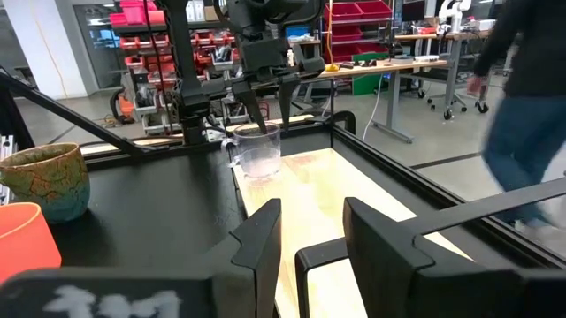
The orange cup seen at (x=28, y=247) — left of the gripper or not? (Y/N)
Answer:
Y.
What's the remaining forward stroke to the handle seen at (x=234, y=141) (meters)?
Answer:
Something like 0.326m.
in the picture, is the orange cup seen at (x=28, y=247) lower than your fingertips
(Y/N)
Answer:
Y.
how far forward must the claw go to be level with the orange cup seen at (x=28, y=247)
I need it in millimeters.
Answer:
It's 165mm.
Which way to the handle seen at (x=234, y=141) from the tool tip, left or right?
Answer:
Hmm, left.
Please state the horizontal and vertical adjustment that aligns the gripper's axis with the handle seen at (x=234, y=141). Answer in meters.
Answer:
It's 0.089m left and 0.074m down.
